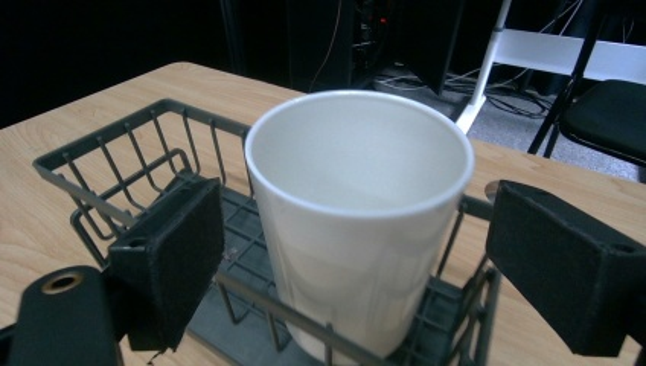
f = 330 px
From the camera's viewpoint, the closer of the spot at pixel (310, 35) and the spot at pixel (267, 256) is the spot at pixel (267, 256).
As the crow flies, the spot at pixel (113, 176) to the spot at pixel (610, 115) is 99.9 cm.
Between the spot at pixel (610, 115) and the spot at pixel (55, 255), the object deeper in the scene is the spot at pixel (610, 115).
From the camera's viewpoint, the closer of the spot at pixel (348, 241) and the spot at pixel (113, 176) is the spot at pixel (348, 241).
